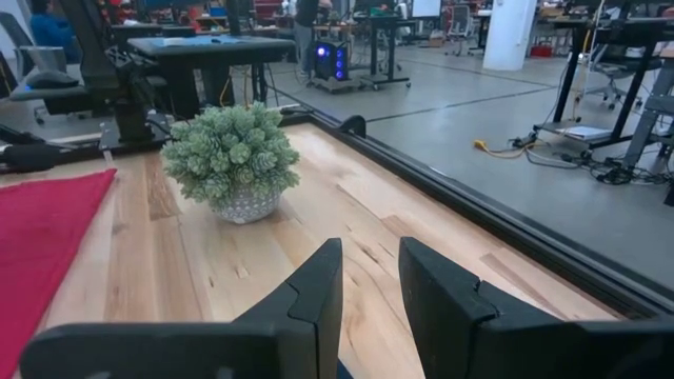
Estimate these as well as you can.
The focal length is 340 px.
[request] Hey, how wide's the potted plant @ (230, 156)? (Unit: centimeters) No need to be exact.
[reply] 13
